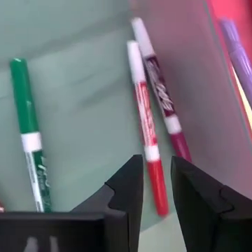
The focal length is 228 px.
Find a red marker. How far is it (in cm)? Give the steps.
Location: (145, 126)
Endpoints: (131, 40), (163, 216)
Apparent size = sqrt((163 - 131)^2 + (216 - 40)^2) = 179 px
Real size: about 13.5 cm
Distance from the camera = focal length * real size / apparent size = 228 * 13.5 / 179 = 17.2 cm
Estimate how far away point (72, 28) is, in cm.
15.1
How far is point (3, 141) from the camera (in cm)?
14.1
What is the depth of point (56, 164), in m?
0.153
